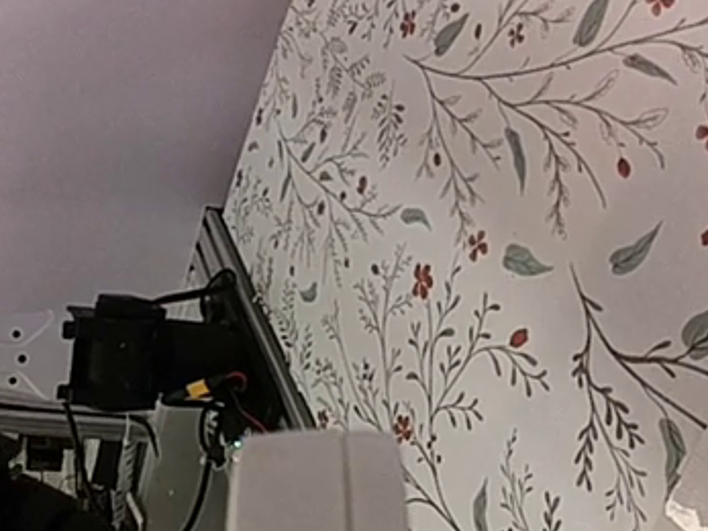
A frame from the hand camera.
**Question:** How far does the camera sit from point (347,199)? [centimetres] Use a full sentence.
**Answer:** Measured from the camera, point (347,199) is 44.9 cm away.

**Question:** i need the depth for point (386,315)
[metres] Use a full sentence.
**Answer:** Point (386,315) is at a depth of 0.386 m.

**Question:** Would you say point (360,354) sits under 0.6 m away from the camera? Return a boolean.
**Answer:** True

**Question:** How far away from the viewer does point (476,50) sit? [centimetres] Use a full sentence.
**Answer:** From the viewpoint of this photo, point (476,50) is 34.5 cm away.

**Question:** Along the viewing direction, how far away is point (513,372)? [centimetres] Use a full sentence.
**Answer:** From where the picture was taken, point (513,372) is about 28.9 cm away.

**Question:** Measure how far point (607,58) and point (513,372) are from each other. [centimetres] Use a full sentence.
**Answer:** The distance from point (607,58) to point (513,372) is 13.7 cm.

